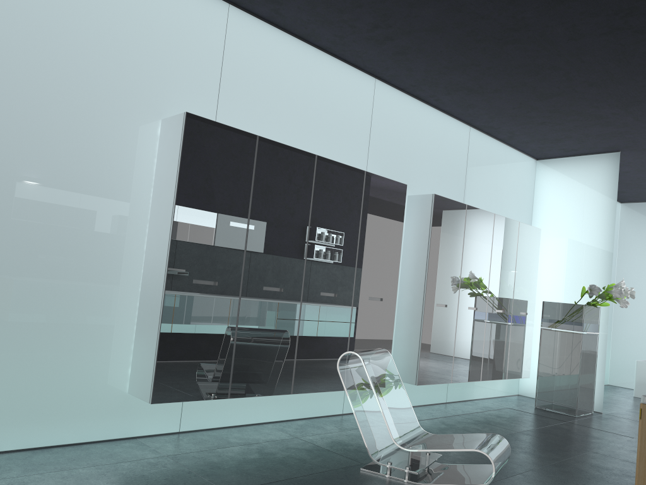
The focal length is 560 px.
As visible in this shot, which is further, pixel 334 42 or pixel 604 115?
pixel 604 115

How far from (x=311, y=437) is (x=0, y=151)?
11.1 ft

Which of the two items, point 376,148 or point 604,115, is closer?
point 376,148

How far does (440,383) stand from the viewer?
6676 mm

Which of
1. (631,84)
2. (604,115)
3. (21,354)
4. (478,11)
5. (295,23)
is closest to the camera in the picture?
(21,354)

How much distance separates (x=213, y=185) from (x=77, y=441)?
218 centimetres

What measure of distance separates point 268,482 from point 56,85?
3.16 meters

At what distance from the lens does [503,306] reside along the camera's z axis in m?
7.66

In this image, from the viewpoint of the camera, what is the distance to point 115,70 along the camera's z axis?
430cm

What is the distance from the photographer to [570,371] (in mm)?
7522

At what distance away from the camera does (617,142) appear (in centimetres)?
779

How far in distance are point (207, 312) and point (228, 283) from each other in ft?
0.97

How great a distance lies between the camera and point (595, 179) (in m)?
8.37

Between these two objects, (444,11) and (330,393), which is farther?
(330,393)

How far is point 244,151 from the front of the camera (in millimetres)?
4653

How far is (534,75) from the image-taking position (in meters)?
5.87

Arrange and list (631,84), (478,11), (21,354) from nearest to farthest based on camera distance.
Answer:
1. (21,354)
2. (478,11)
3. (631,84)

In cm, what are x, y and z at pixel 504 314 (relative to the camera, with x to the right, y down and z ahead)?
(249, 82, 768)

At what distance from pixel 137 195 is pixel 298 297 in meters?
1.65

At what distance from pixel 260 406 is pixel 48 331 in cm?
210

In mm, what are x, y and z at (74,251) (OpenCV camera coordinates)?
(-1831, -27, 4115)

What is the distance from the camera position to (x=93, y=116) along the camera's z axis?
165 inches

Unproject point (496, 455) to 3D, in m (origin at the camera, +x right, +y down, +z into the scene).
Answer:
(1.23, 1.41, 3.95)
